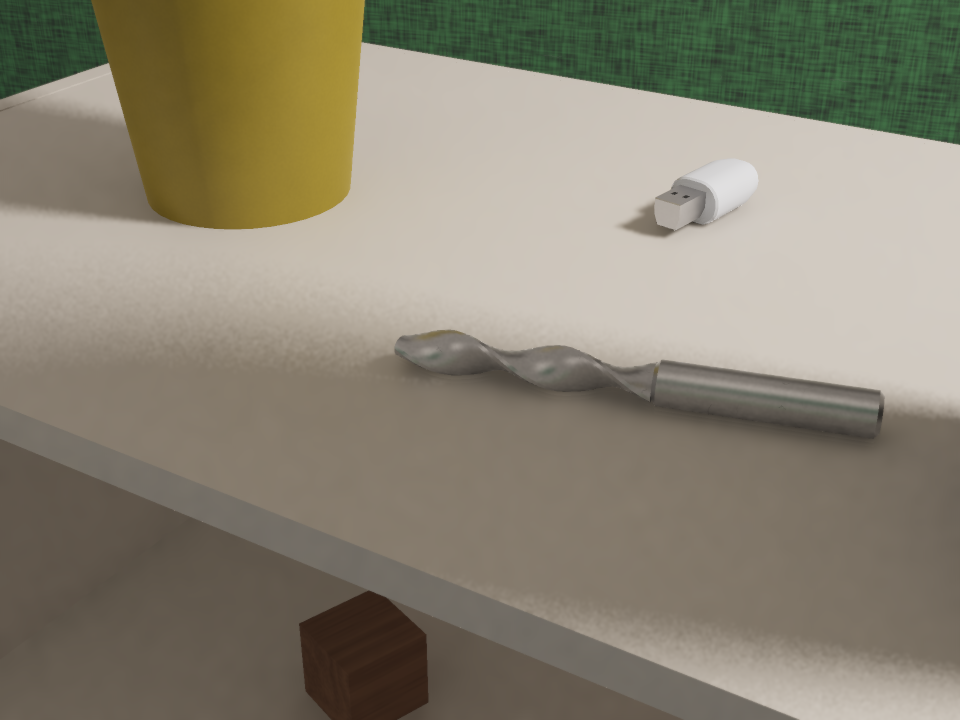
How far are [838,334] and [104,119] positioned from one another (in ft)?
0.817

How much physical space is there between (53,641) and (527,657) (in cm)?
18.3

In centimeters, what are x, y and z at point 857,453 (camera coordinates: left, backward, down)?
(-7.1, -23.9, 1.8)

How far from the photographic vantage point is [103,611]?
50.3 cm

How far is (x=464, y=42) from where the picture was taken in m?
0.723

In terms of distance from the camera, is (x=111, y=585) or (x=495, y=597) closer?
(x=495, y=597)

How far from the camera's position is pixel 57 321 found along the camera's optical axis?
0.287 metres

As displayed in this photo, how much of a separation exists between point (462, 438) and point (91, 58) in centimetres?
64.4

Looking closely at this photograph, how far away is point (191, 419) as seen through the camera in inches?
9.86

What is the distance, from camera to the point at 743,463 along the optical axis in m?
0.236

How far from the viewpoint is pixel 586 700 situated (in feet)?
1.510

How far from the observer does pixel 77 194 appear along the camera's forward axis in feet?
1.159

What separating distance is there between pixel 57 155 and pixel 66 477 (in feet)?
0.502

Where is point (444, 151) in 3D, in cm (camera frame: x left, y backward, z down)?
(1.1, -38.2, -6.3)

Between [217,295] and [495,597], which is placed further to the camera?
[217,295]

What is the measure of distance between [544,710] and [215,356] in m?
0.237

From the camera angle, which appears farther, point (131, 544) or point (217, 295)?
point (131, 544)

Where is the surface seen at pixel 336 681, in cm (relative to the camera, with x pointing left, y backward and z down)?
(5.0, -43.7, 11.1)

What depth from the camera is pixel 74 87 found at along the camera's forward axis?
0.439 meters

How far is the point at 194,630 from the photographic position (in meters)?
0.494

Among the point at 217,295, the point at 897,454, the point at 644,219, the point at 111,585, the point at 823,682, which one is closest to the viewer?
the point at 823,682

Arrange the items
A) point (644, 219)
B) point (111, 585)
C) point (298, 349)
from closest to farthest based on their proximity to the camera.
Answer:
point (298, 349) < point (644, 219) < point (111, 585)

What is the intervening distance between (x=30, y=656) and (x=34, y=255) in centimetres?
22.2
